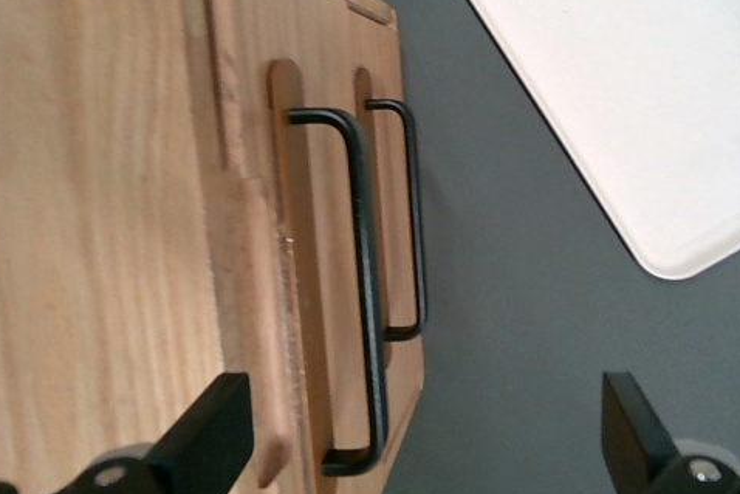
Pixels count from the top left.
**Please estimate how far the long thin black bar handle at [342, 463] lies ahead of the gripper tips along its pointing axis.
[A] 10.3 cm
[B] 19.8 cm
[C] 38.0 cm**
A

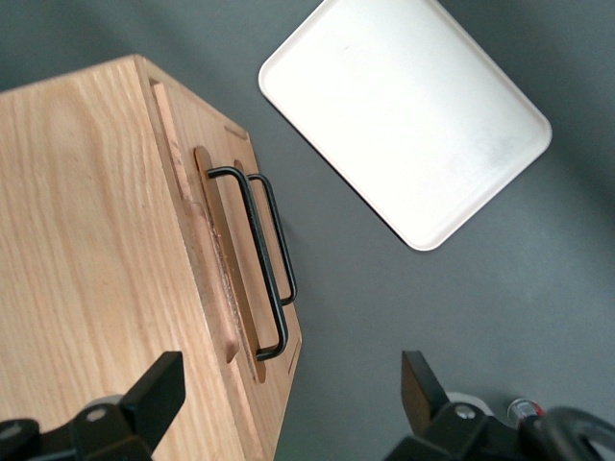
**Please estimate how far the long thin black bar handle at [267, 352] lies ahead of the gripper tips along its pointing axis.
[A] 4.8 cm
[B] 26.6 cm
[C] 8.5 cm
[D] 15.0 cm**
D

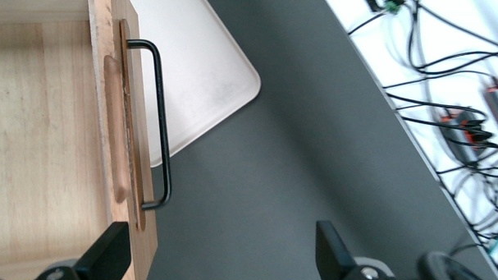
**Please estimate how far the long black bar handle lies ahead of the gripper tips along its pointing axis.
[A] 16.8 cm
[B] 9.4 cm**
A

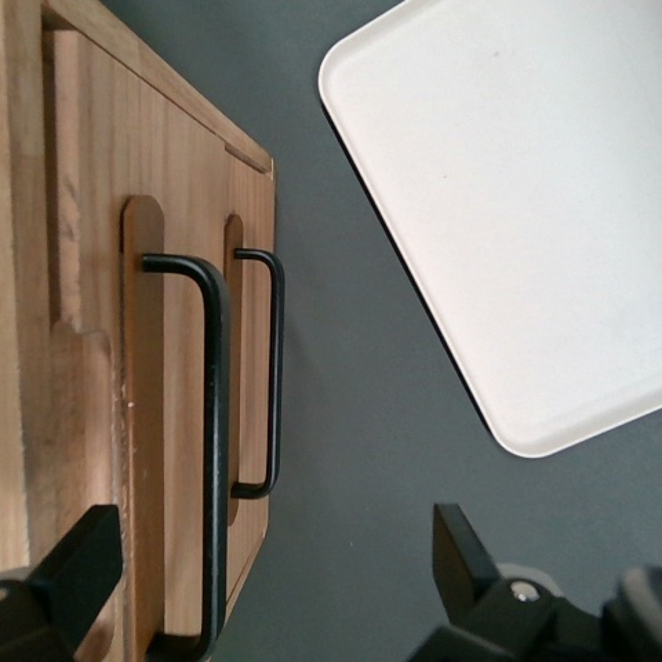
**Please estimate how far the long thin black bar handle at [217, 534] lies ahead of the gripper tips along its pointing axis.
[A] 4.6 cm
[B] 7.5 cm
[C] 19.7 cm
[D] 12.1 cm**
A

